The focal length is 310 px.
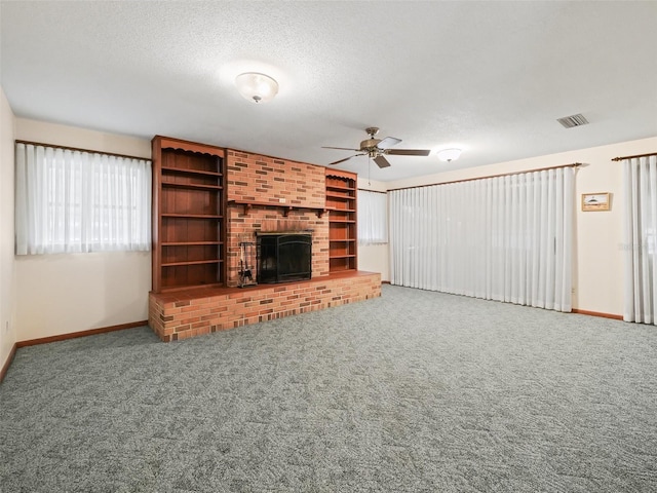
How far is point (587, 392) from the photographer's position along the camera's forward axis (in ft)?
7.76

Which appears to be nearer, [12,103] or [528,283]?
[12,103]

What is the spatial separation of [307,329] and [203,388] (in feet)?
5.57

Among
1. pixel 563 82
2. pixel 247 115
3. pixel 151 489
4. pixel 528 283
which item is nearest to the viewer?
pixel 151 489

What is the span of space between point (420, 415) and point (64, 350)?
12.0 feet

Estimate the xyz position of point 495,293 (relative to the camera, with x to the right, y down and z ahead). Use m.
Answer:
(3.06, 0.86, 5.63)

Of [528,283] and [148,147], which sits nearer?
[148,147]

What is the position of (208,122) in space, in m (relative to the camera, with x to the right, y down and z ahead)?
(-1.41, -1.46, 3.61)

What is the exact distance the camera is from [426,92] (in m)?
2.85

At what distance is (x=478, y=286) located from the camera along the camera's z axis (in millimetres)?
5883

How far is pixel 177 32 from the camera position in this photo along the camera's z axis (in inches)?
77.7

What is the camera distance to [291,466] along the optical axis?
1.61 m

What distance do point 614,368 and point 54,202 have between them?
611 centimetres

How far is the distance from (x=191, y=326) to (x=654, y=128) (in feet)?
20.3

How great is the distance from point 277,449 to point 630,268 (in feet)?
17.1

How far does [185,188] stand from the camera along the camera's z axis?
4.51 m

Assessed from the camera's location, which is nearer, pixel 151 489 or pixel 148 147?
pixel 151 489

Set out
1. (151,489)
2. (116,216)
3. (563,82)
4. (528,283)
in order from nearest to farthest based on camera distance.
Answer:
(151,489), (563,82), (116,216), (528,283)

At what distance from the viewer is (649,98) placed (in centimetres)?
296

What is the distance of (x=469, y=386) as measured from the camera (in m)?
2.46

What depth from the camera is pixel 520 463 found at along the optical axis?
5.37ft

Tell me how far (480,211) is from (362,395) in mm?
4745

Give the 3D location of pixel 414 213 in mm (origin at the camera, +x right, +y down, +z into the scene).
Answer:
(1936, -753, 6930)
